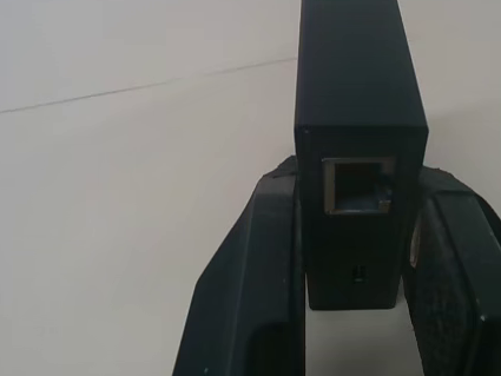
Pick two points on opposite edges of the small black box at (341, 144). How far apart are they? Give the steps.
Real size ≈ 2.0 cm
Edge pixels: (295, 144), (426, 144)
Apparent size = 426 − 295 = 131 px
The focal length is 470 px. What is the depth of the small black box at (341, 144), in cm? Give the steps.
Distance from the camera = focal length × real size / apparent size = 470 × 2.0 / 131 = 7.2 cm
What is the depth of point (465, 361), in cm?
6.2
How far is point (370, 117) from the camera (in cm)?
7.2
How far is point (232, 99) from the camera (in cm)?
16.7
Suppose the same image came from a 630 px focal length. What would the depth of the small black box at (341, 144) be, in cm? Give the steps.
Distance from the camera = focal length × real size / apparent size = 630 × 2.0 / 131 = 9.6 cm
